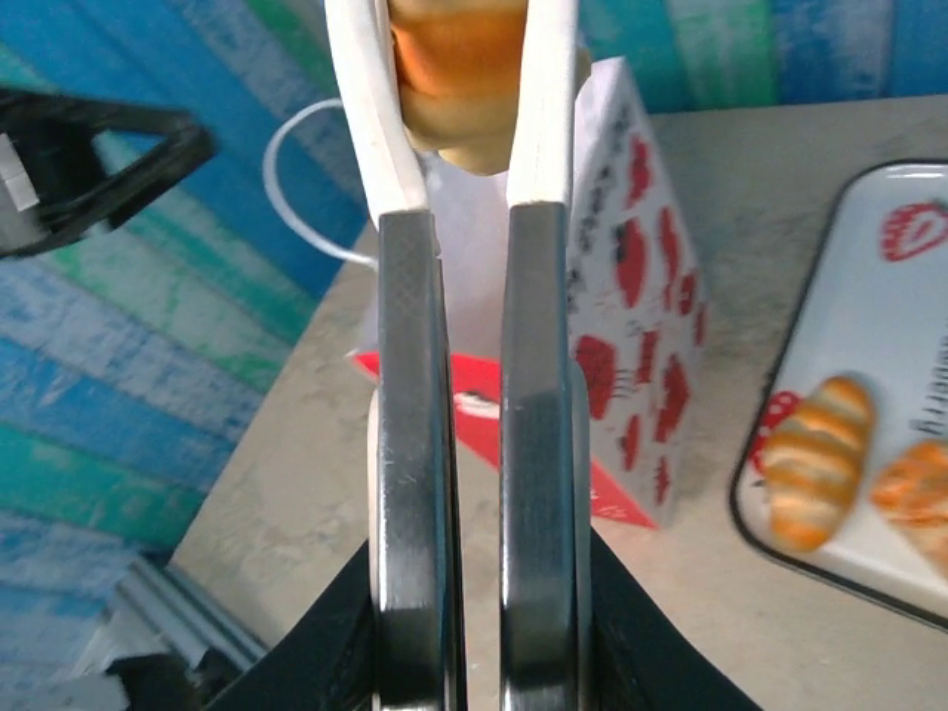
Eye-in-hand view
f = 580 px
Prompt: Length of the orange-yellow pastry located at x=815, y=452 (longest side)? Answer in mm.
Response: 128 mm

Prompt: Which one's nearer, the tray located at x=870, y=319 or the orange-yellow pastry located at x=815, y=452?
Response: The orange-yellow pastry

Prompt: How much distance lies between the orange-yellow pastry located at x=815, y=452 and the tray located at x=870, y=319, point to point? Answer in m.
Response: 0.136 m

